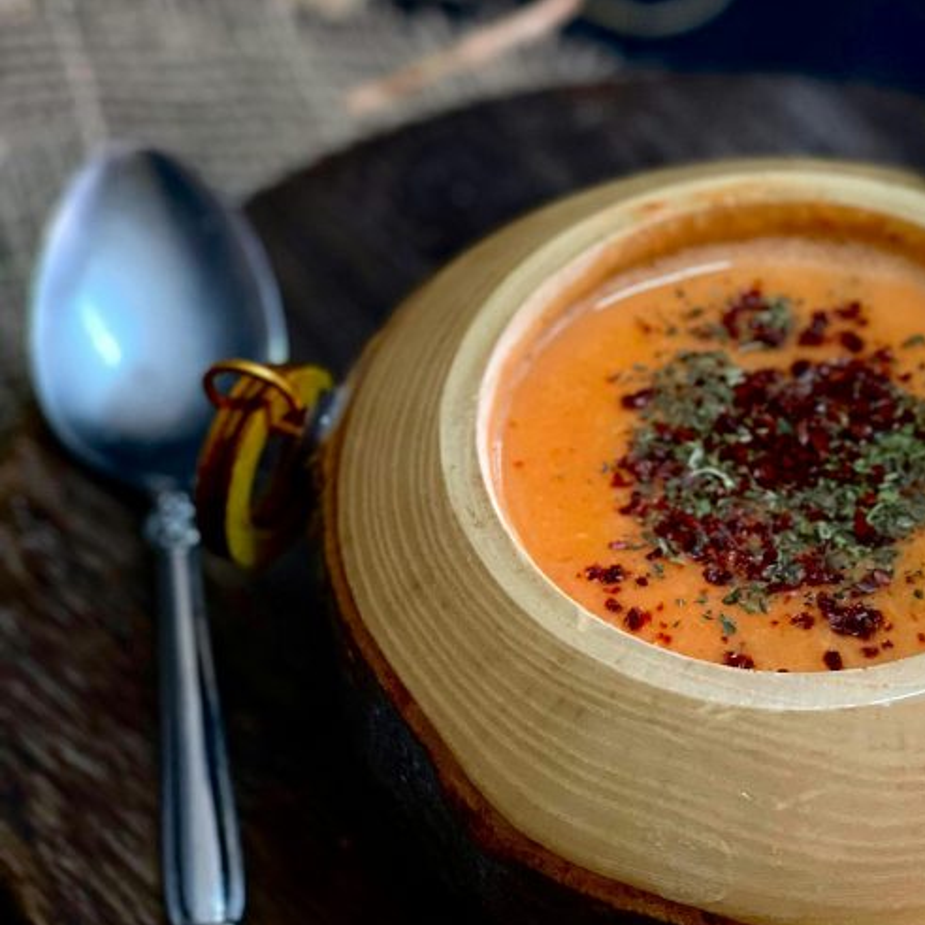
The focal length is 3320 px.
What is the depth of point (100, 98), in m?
0.672
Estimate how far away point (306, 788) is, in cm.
52.2
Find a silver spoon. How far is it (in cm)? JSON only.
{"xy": [146, 432], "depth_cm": 56.7}
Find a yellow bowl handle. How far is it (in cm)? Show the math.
Location: (257, 456)
Edge pixels: (242, 566), (272, 364)
Size in the image = √((272 − 242)² + (566 − 364)²) = 204 px
True size ≈ 3.2 cm
Depth = focal length × true size / size in the image = 3320 × 3.2 / 204 = 52.1 cm
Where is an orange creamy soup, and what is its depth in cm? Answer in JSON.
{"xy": [795, 445], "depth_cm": 50.0}
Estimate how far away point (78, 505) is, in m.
0.565
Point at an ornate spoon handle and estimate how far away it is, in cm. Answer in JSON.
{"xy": [204, 901], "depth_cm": 50.0}
